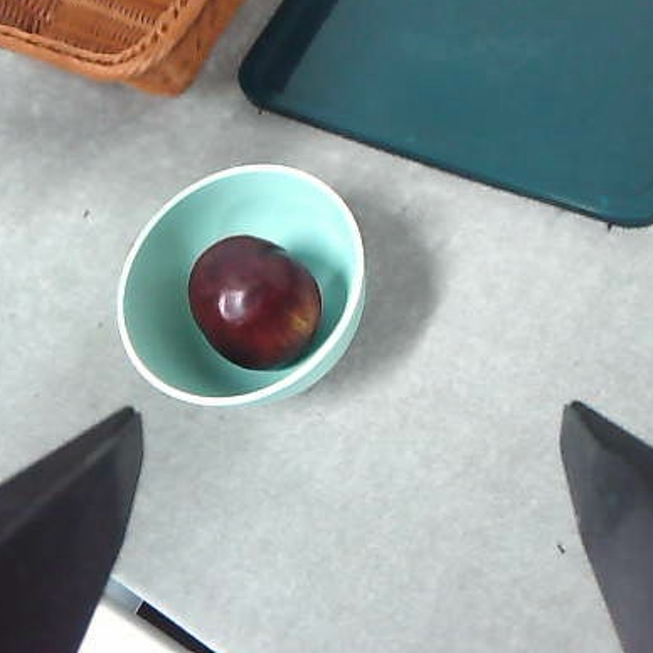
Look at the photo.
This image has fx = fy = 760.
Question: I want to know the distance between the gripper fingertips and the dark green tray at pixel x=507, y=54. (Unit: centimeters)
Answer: about 34.4 cm

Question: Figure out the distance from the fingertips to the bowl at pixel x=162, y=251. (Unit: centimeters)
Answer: about 28.4 cm

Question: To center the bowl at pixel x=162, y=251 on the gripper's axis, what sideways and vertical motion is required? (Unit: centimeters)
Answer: left 9.7 cm and down 7.1 cm

